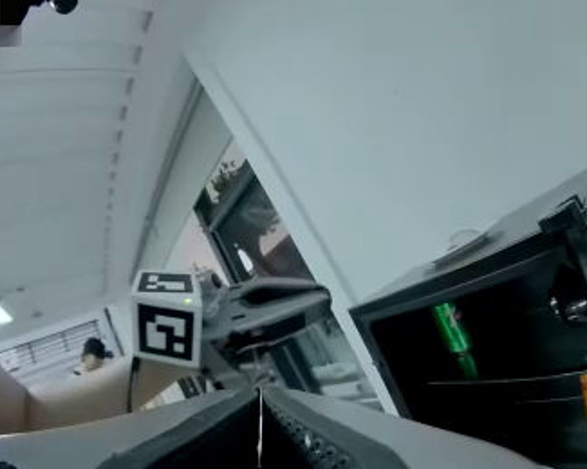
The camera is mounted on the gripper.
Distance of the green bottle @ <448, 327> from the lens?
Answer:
439 millimetres
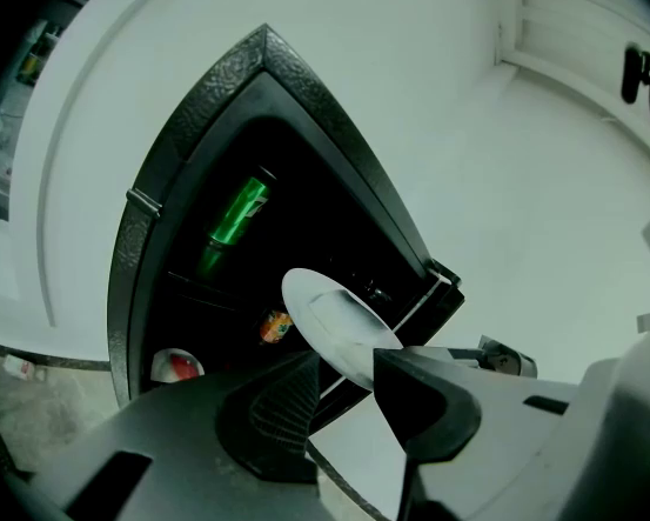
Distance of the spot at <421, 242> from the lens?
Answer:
205 millimetres
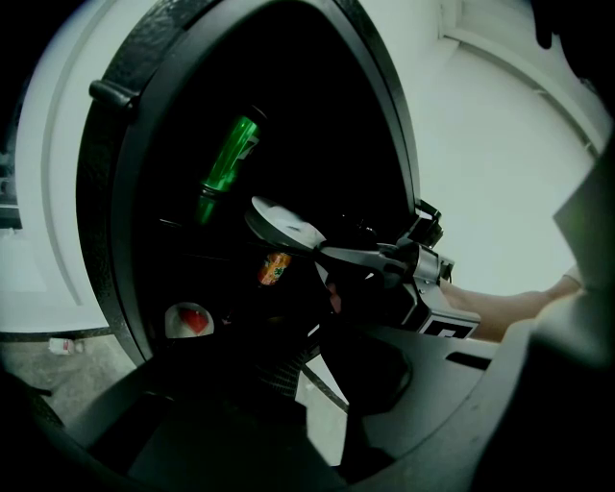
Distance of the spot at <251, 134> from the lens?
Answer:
138 millimetres
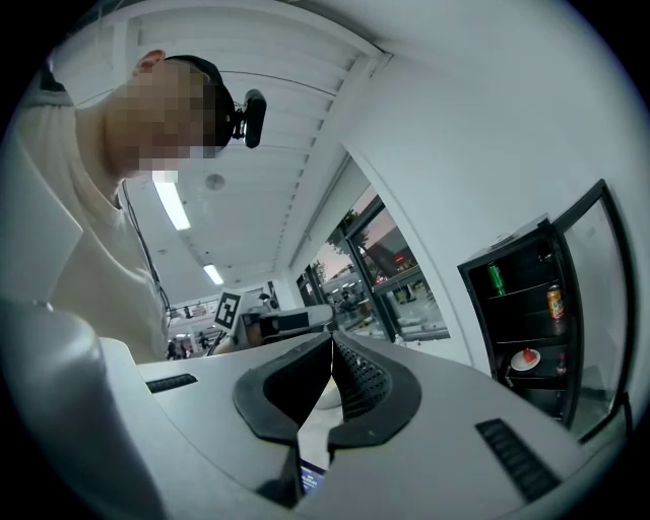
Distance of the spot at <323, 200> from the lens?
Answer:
2108 millimetres
